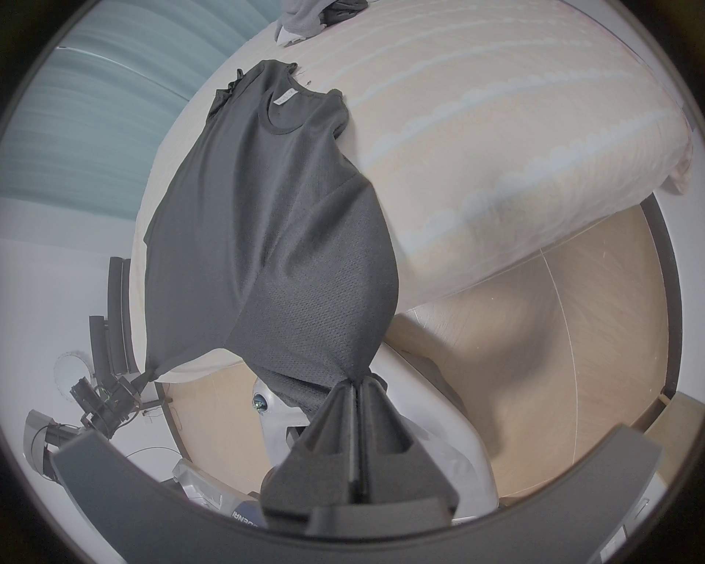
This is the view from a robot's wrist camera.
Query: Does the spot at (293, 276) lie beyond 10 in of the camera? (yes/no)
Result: no
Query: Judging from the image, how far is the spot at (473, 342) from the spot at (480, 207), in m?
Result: 0.453 m
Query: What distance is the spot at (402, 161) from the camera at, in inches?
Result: 4.7 in
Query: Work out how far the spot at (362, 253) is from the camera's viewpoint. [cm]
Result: 12.0 cm
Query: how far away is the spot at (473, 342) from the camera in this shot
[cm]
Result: 43.4 cm
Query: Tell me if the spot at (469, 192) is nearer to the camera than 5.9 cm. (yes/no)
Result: no
